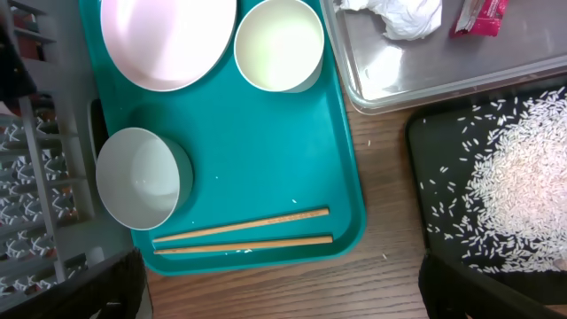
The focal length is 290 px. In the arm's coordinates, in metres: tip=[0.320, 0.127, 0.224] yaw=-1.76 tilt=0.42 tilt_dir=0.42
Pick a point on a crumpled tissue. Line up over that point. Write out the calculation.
Crumpled tissue: at (399, 17)
Where the gripper would land: (333, 172)
Error right in the image ≈ 0.057 m
Error up in the image ≈ 0.145 m
Image right, in the arm's axes = (cos(yaw), sin(yaw)) = (cos(-1.76), sin(-1.76)) = (-0.188, -0.982)
Image up, in the arm's axes = (-sin(yaw), cos(yaw)) = (0.982, -0.188)
Move = error right × image right + error up × image up = 0.057 × (-0.188, -0.982) + 0.145 × (0.982, -0.188) = (0.132, -0.083) m
Goal = tip + move = (0.320, 0.127) + (0.132, -0.083) = (0.452, 0.044) m
Length of the move = √(0.132² + (-0.083)²) = 0.156 m
Lined up to begin with (within 0.02 m)? 0.156 ≥ 0.02, so no
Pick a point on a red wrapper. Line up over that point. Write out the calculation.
Red wrapper: at (480, 17)
Where the gripper would land: (333, 172)
Error right in the image ≈ 0.117 m
Error up in the image ≈ 0.137 m
Image right, in the arm's axes = (cos(yaw), sin(yaw)) = (cos(-1.76), sin(-1.76)) = (-0.188, -0.982)
Image up, in the arm's axes = (-sin(yaw), cos(yaw)) = (0.982, -0.188)
Move = error right × image right + error up × image up = 0.117 × (-0.188, -0.982) + 0.137 × (0.982, -0.188) = (0.113, -0.141) m
Goal = tip + move = (0.320, 0.127) + (0.113, -0.141) = (0.433, -0.014) m
Length of the move = √(0.113² + (-0.141)²) = 0.181 m
Lined up to begin with (within 0.02 m)? 0.181 ≥ 0.02, so no
